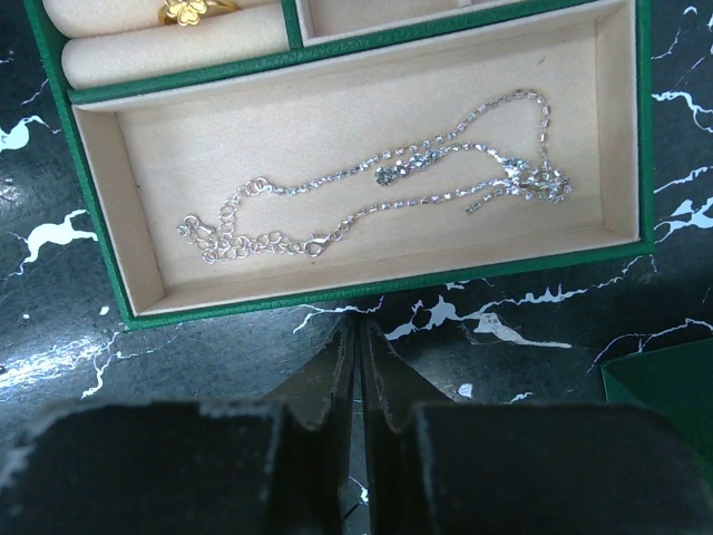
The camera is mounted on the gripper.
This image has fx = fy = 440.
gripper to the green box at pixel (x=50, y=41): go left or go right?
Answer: Left, no doubt.
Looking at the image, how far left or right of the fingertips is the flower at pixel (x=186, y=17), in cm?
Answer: About 4.2 centimeters left, I think.
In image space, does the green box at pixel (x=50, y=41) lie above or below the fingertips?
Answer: The green box at pixel (x=50, y=41) appears above the fingertips in the photo.
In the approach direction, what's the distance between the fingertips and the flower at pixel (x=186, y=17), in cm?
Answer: 3.8 centimeters more.
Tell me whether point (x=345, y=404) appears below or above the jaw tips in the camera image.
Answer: In the camera image, point (x=345, y=404) is below the jaw tips.
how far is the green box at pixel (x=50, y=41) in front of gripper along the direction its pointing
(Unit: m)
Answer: 0.040 meters in the pointing direction.
